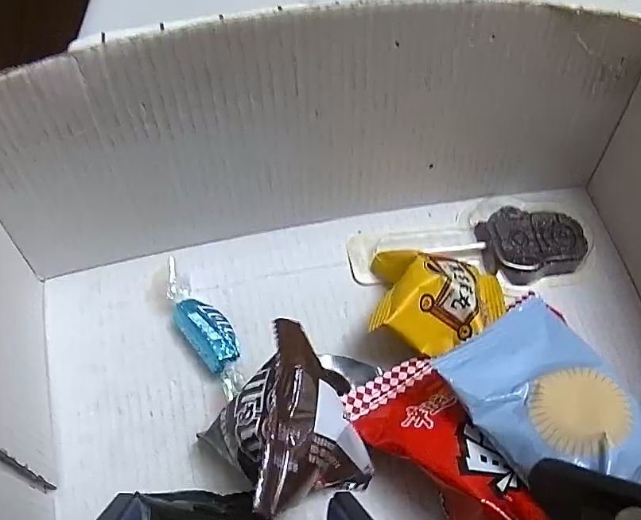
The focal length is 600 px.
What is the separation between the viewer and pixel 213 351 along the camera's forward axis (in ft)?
0.733

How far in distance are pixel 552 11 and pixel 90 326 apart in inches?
8.95

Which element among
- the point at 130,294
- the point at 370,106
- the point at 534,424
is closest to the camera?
the point at 534,424

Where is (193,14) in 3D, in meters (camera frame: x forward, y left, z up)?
(0.374, 0.079, 0.169)

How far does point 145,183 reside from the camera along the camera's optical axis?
0.227 metres

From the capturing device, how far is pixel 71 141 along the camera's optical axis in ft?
0.653

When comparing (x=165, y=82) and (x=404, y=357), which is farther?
(x=404, y=357)

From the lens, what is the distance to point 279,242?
26.6cm

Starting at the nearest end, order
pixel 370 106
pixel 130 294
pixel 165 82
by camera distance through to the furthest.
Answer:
pixel 165 82
pixel 370 106
pixel 130 294

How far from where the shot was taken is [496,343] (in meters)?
0.199

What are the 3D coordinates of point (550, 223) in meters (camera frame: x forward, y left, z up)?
(0.267, -0.108, 0.020)

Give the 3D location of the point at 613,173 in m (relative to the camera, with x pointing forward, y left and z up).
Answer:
(0.267, -0.144, 0.047)

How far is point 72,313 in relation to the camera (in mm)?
243

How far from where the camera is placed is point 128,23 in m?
0.370

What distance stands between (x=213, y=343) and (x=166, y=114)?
0.088m

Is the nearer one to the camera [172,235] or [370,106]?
[370,106]

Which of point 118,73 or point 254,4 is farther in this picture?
point 254,4

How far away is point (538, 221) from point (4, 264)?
0.232 meters

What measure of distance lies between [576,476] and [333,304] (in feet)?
0.436

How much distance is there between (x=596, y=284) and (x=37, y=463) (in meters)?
0.253

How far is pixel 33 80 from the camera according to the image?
0.176m

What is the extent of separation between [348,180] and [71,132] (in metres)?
0.116

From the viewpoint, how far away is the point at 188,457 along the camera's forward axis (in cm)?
21.2
